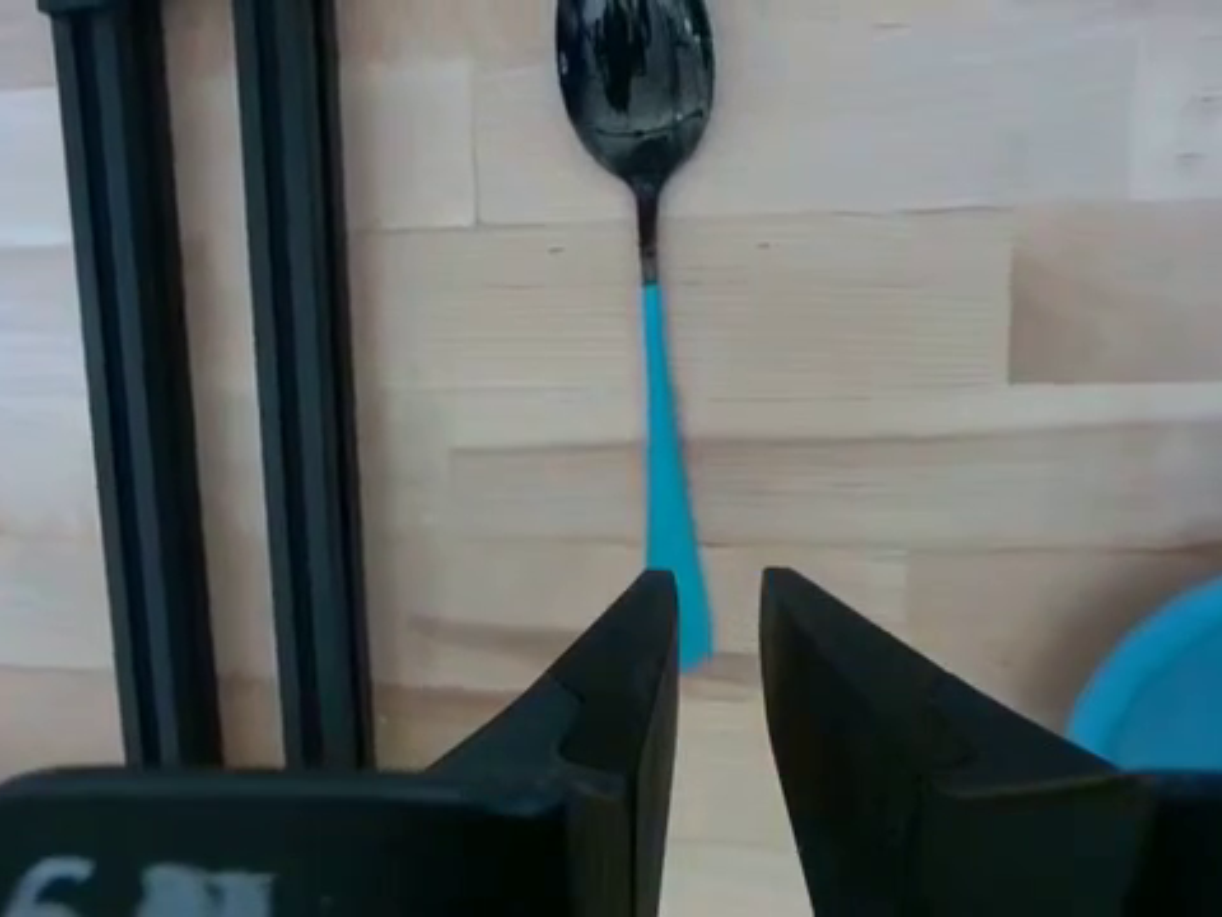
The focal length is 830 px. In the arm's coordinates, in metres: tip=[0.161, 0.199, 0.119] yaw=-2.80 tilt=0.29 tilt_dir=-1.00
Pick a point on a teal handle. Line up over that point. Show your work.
Teal handle: at (673, 546)
Going straight down, the gripper lands at: (701, 503)
Gap right in the picture: about -0.008 m
Gap up in the picture: about -0.013 m
Picture right, in the arm's axes = (cos(yaw), sin(yaw)) = (cos(-2.80), sin(-2.80)) = (-0.942, -0.335)
Picture up, in the arm's axes = (-sin(yaw), cos(yaw)) = (0.335, -0.942)
Move = gap right * picture right + gap up * picture up = -0.008 * (-0.942, -0.335) + (-0.013) * (0.335, -0.942) = (0.003, 0.015) m
New position = tip + move = (0.161, 0.199) + (0.003, 0.015) = (0.164, 0.214) m
Distance to move = sqrt(0.003^2 + 0.015^2) = 0.015 m
Lined up already (within 0.02 m)? 0.015 < 0.02, so yes
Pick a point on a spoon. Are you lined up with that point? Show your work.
Spoon: at (635, 42)
Going straight down, the gripper lands at: (701, 503)
Gap right in the picture: about -0.017 m
Gap up in the picture: about 0.122 m
Picture right, in the arm's axes = (cos(yaw), sin(yaw)) = (cos(-2.80), sin(-2.80)) = (-0.942, -0.335)
Picture up, in the arm's axes = (-sin(yaw), cos(yaw)) = (0.335, -0.942)
Move = gap right * picture right + gap up * picture up = -0.017 * (-0.942, -0.335) + 0.122 * (0.335, -0.942) = (0.057, -0.109) m
New position = tip + move = (0.161, 0.199) + (0.057, -0.109) = (0.218, 0.090) m
Distance to move = sqrt(0.057^2 + (-0.109)^2) = 0.123 m
Lined up (within 0.02 m)? 0.123 >= 0.02, so no
